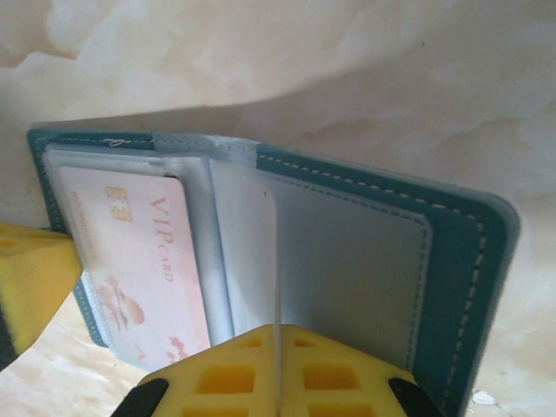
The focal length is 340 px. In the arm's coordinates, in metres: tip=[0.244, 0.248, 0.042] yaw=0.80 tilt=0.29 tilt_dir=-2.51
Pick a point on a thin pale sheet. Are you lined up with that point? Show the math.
Thin pale sheet: pixel (276, 261)
Where the gripper would land: (290, 314)
Gap right in the image ~ -0.005 m
Gap up in the image ~ 0.017 m
Image right, in the arm's axes = (cos(yaw), sin(yaw)) = (cos(0.80), sin(0.80)) = (0.697, 0.717)
Image up, in the arm's axes = (-sin(yaw), cos(yaw)) = (-0.717, 0.697)
Move = gap right * image right + gap up * image up = -0.005 * (0.697, 0.717) + 0.017 * (-0.717, 0.697) = (-0.016, 0.008) m
New position = tip + move = (0.244, 0.248) + (-0.016, 0.008) = (0.228, 0.256) m
Distance to move = sqrt((-0.016)**2 + 0.008**2) = 0.018 m
Lined up (within 0.02 m)? 0.018 < 0.02, so yes
